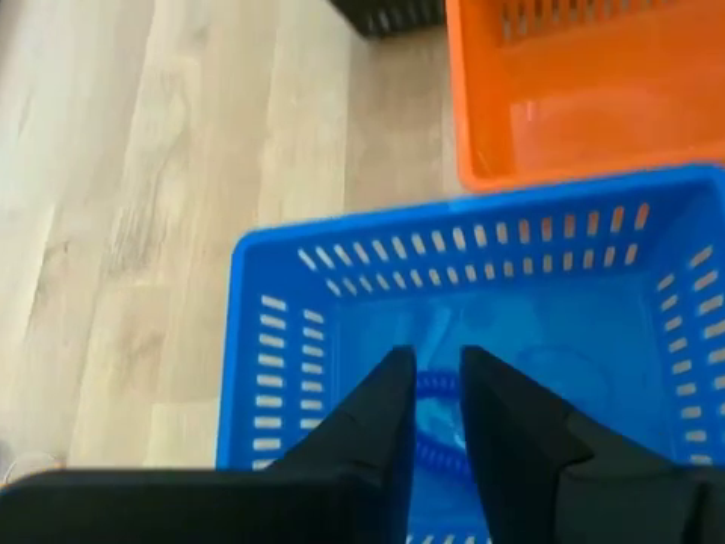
How much farther from the viewer is the point at <346, 82> than the blue spring keychain at <437, 384>? (Unit: millimetres) 65
Find the distance between the blue basket at <268, 327> and the camera. (Unit: millimetres) 176
Compute the depth of the point at <14, 182> in camera coordinates. (Unit: millimetres) 323
distance camera the point at <230, 234>
(Unit: millimetres) 250
